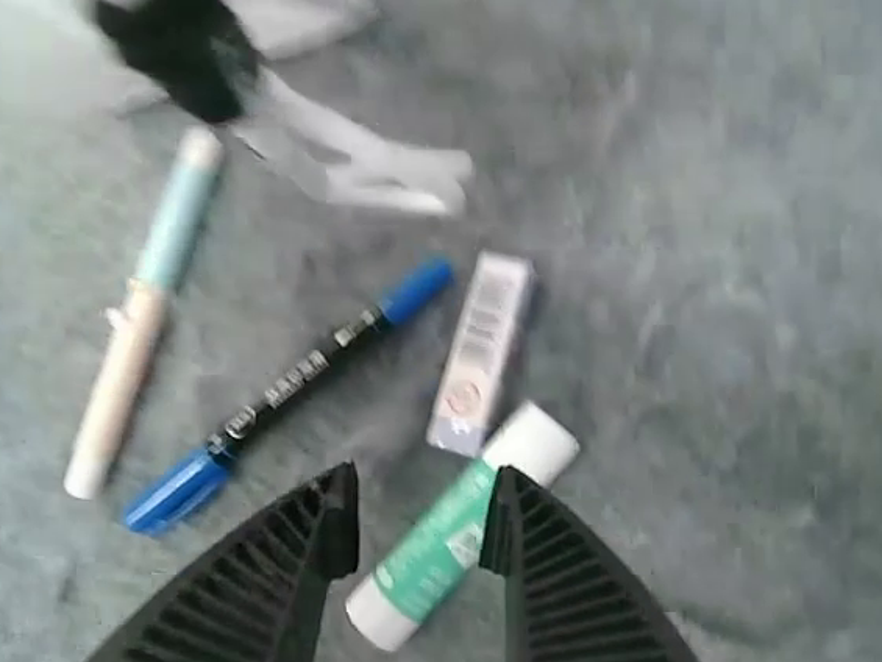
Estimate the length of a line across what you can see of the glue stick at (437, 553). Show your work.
Real size ~ 8.9 cm
Opposite edges: (363, 636), (556, 422)
Size in pixels = sqrt((556 - 363)**2 + (636 - 422)**2) = 288 px
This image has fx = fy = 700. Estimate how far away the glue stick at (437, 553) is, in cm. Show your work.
Depth = focal length * real size / size in pixels = 700 * 8.9 / 288 = 21.6 cm
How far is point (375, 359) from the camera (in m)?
0.235
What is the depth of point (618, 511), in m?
0.201
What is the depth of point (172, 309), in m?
0.267
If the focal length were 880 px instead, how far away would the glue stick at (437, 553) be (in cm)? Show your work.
Depth = focal length * real size / size in pixels = 880 * 8.9 / 288 = 27.2 cm
